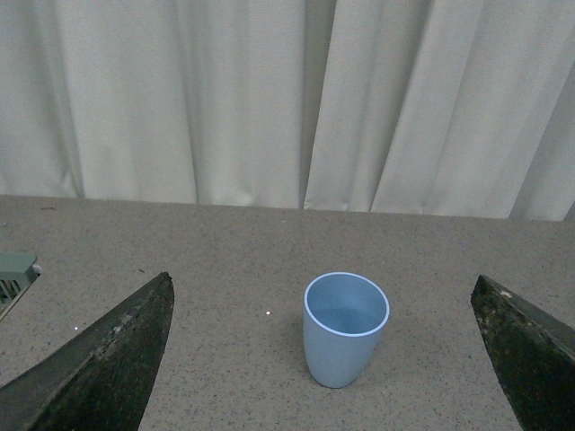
The real-world width of the blue cup @ column 346, row 313 is close to 0.07 metres.
The true length of the blue cup @ column 346, row 313, not its pixel size, is 0.11 metres.
The blue cup @ column 346, row 313 appears at a camera distance of 0.39 metres.
